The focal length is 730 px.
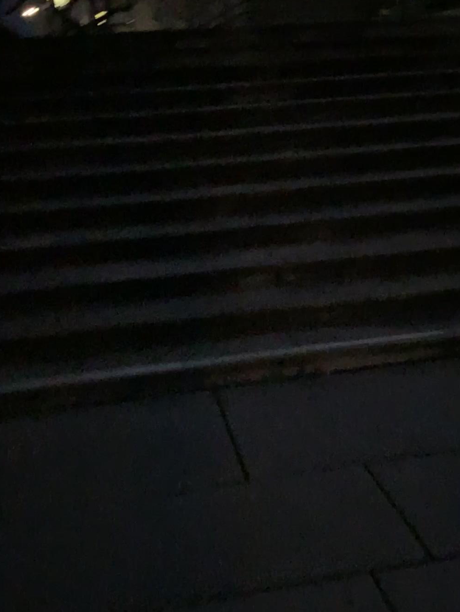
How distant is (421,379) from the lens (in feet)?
11.2

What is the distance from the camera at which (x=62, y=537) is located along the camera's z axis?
2.28 metres

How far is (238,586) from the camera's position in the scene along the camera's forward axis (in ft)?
6.63

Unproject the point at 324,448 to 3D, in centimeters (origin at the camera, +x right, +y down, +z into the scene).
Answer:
(37, 55, 279)

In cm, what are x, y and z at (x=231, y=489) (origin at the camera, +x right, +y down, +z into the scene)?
(1, 64, 252)

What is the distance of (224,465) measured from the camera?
2.69 m

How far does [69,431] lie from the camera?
3046mm

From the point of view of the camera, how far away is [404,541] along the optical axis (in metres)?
2.18

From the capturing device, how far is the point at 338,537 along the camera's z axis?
2.22 m

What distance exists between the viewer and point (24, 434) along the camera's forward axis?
3036 mm

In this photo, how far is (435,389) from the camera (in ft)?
10.8
